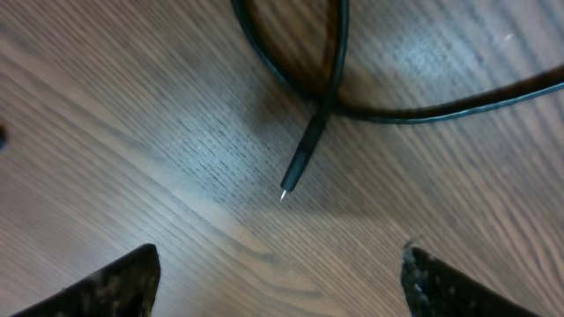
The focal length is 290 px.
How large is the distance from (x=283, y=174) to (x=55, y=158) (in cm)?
12.3

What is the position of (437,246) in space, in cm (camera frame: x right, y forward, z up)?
(7.7, 14.2, -4.3)

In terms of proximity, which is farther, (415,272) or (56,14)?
(56,14)

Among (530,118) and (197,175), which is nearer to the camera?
(530,118)

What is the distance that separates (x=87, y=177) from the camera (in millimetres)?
154

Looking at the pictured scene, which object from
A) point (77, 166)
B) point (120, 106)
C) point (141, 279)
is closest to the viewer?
point (141, 279)

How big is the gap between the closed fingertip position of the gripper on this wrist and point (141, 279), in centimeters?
4.3

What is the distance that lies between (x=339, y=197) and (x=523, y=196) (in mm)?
79

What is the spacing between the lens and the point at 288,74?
0.112m

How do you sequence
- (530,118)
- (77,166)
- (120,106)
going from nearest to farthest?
(530,118) → (120,106) → (77,166)

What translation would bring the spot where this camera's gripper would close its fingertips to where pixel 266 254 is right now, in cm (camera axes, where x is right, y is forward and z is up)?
(-0.8, 6.5, -2.0)

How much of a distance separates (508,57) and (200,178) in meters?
0.136

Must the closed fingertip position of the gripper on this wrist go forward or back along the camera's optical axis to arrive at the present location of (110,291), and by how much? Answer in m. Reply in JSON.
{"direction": "back", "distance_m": 0.025}

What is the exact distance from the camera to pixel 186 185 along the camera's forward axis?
0.146 meters

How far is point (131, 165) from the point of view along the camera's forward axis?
14.5 centimetres

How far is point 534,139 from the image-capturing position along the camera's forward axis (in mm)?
111

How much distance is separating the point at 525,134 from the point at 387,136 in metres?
0.052

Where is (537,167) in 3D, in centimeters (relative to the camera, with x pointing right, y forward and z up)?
(10.4, 11.6, -0.4)

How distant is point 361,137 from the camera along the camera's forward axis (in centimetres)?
12.1

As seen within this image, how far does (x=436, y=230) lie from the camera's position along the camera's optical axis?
137 millimetres

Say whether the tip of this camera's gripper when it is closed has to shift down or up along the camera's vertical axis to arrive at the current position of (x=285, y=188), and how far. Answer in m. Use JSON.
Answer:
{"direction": "up", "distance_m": 0.020}

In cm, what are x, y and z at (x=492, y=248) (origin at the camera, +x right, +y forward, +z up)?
(10.2, 13.8, -4.4)

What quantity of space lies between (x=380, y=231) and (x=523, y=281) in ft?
0.257

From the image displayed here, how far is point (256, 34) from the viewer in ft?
0.353

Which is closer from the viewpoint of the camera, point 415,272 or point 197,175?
point 415,272

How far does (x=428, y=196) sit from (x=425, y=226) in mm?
17

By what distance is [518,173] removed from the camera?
4.66 inches
